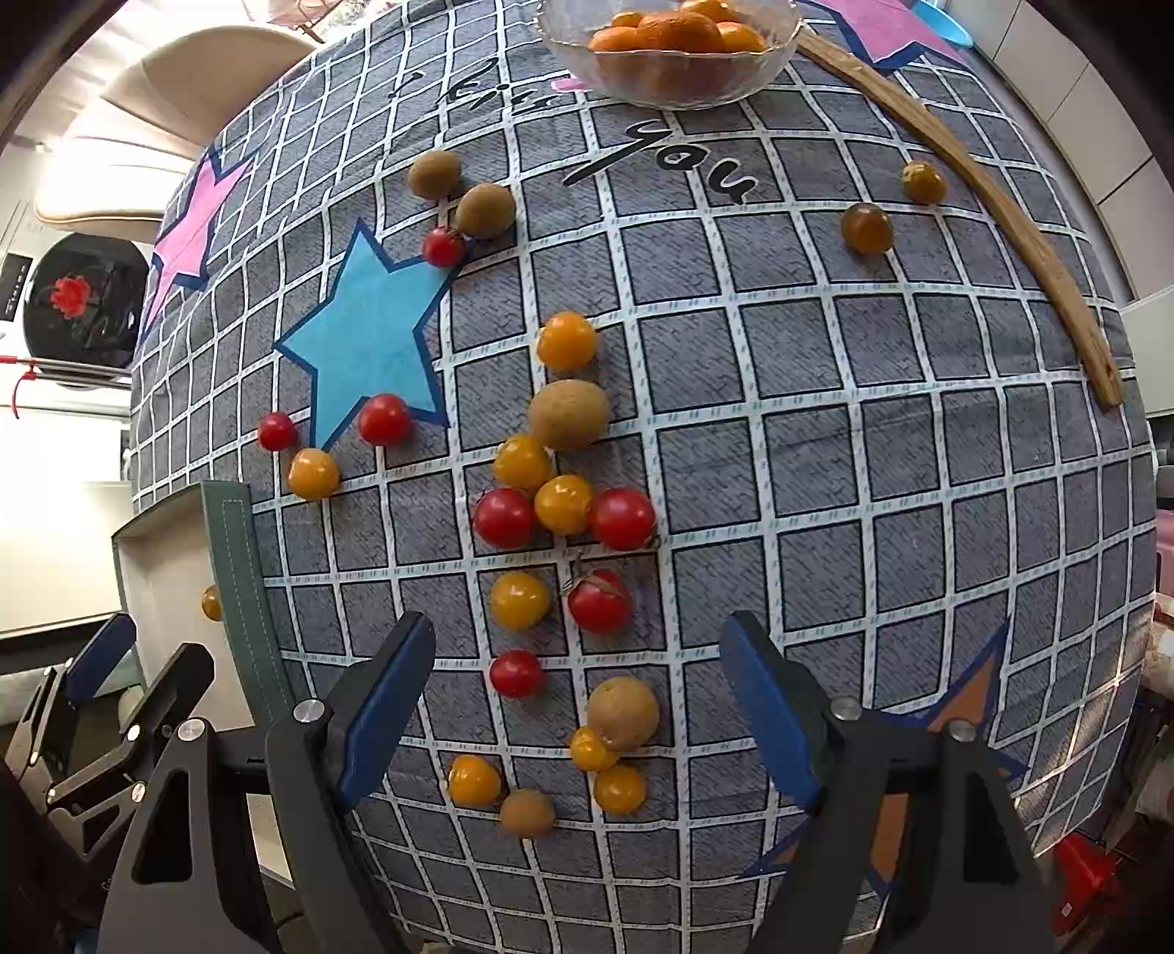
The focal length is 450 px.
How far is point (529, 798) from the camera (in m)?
0.16
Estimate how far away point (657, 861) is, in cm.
16.1
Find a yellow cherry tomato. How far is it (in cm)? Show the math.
Position in the image: (564, 498)
Edges: (558, 532), (567, 475)
Apparent size = √((567 − 558)² + (532 − 475)²) = 58 px
True size ≈ 2.0 cm
Depth = focal length × true size ÷ apparent size = 450 × 2.0 ÷ 58 = 15.5 cm
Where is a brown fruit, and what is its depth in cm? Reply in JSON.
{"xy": [621, 707], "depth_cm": 14.5}
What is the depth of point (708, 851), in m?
0.15
